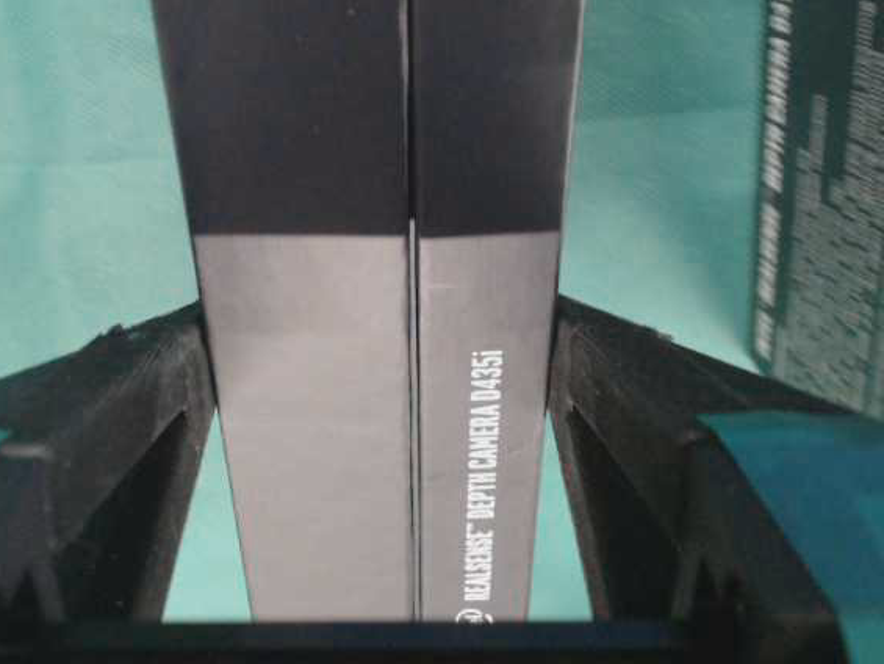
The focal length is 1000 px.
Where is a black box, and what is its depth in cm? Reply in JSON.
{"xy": [280, 7], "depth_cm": 11.9}
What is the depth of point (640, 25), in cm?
23.4
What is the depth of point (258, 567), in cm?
16.9
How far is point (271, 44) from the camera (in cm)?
12.2
